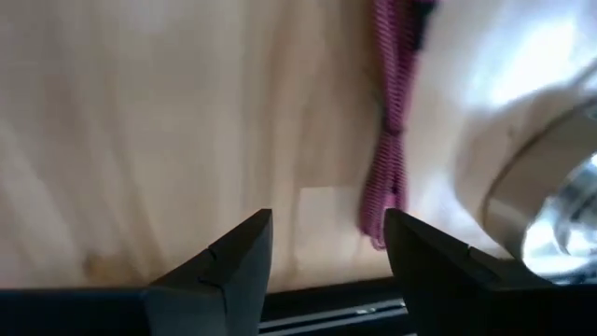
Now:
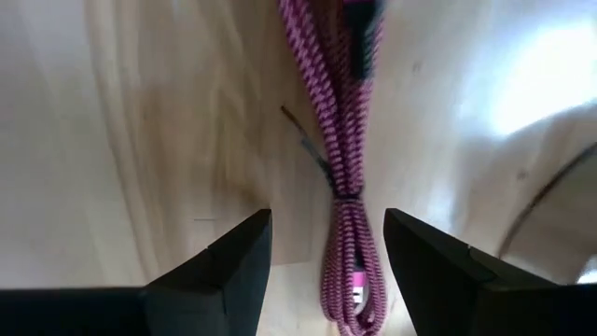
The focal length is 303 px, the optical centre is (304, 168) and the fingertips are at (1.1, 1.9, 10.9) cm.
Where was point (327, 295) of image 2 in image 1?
[364, 215]
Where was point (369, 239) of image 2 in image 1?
[404, 170]
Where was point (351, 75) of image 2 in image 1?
[411, 50]
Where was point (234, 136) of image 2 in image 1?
[324, 87]
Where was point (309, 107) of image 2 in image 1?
[379, 68]
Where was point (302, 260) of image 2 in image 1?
[348, 184]
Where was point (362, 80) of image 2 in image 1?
[418, 55]
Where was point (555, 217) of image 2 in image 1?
[535, 166]
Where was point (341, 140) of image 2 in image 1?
[398, 92]
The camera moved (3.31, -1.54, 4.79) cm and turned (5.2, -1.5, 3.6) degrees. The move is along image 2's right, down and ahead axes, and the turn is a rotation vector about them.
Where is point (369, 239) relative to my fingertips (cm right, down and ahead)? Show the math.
In image 1: (404, 170)
Lens distortion: small
Corrected for the turn = (404, 170) rotated by (-5.2, 1.5, -3.6) degrees = (414, 191)
Parallax in y = 191 - 239 = -48 px
Pixels from centre = 191 - 168 = 23 px
Depth = (focal length × move down - pixels from centre × move ahead) / parallax = (303 × (-1.54) - 23 × 4.79) / (-48) = (-466.62 - 110.17) / (-48) = -576.79 / (-48) = 12.0 cm
Right of the camera = (x - centre x) × depth / focal length = (369 - 304) × 12.0 / 303 = 2.6 cm
Down from the camera = (y - centre y) × depth / focal length = (239 - 168) × 12.0 / 303 = 2.8 cm
From the fingertips = (right, down, depth) - fingertips = (2.6, 2.8, 12.0) - (1.1, 1.9, 10.9) = (1.5, 0.9, 1.1) cm
Would closing now pinch that exact spot? maybe
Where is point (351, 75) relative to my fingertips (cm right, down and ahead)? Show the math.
In image 1: (411, 50)
Lens distortion: small
Corrected for the turn = (411, 50) rotated by (-5.2, 1.5, -3.6) degrees = (410, 73)
Parallax in x = 410 - 351 = 59 px
Pixels from centre = 410 - 304 = 106 px
Depth = (focal length × move right - pixels from centre × move ahead) / parallax = (303 × 3.31 - 106 × 4.79) / 59 = (1002.93 - 507.74) / 59 = 495.19 / 59 = 8.4 cm
Right of the camera = (x - centre x) × depth / focal length = (351 - 304) × 8.4 / 303 = 1.3 cm
Down from the camera = (y - centre y) × depth / focal length = (75 - 168) × 8.4 / 303 = -2.6 cm
From the fingertips = (right, down, depth) - fingertips = (1.3, -2.6, 8.4) - (1.1, 1.9, 10.9) = (0.2, -4.5, -2.5) cm
Would closing now pinch that exact spot? no
